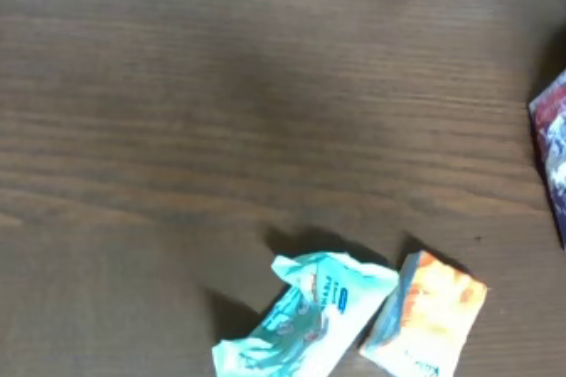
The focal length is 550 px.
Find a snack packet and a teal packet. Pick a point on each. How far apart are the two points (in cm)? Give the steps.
Snack packet: at (427, 318), depth ≈ 32.3 cm
Teal packet: at (277, 364), depth ≈ 29.5 cm
Gap across the image ≈ 8.7 cm
Depth gap = 32.3 − 29.5 = 2.8 cm
Total distance = √(gap across the image² + depth gap²) = √(8.7² + 2.8²) = 9.1 cm
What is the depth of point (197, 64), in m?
0.371
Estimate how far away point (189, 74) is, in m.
0.367
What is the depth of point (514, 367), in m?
0.362
